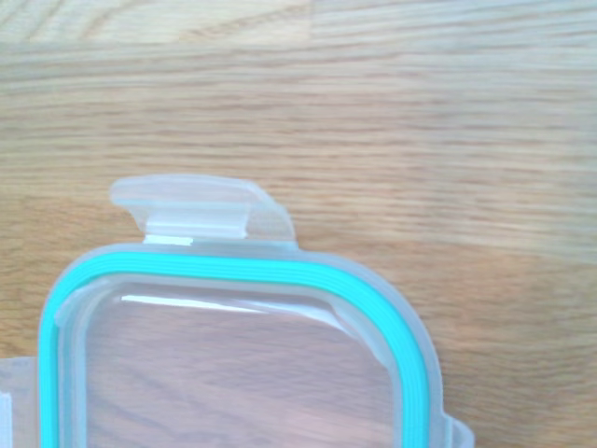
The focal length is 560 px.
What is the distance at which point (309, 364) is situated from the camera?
0.521ft

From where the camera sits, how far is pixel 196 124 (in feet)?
0.55

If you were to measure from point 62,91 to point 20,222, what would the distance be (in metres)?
0.05

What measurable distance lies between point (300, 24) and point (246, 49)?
1.7cm

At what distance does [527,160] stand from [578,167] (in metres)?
0.01

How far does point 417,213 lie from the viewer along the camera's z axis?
147mm

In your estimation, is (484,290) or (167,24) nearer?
(484,290)

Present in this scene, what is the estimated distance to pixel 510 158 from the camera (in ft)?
0.46

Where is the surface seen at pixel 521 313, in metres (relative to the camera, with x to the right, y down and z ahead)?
(0.054, 0.021, 0.140)

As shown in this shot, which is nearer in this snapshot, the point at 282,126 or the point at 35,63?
the point at 282,126

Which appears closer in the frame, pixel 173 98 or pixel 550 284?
pixel 550 284

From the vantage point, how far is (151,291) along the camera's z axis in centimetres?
17.4

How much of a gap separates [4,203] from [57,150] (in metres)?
0.03

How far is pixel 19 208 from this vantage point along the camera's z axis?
0.19 meters

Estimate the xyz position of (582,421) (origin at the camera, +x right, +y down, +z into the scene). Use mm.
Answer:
(67, 47, 137)

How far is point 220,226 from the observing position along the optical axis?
0.17 metres

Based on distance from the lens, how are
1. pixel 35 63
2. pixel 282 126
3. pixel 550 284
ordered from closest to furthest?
pixel 550 284, pixel 282 126, pixel 35 63

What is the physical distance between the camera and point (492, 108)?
14.0 cm

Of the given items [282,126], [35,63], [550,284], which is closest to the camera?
[550,284]

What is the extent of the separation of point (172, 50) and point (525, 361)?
13.1cm

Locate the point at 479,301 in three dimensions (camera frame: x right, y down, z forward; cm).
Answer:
(4.4, 1.9, 14.3)

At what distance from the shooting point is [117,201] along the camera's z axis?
17.8 centimetres

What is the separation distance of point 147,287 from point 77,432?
5.7 cm
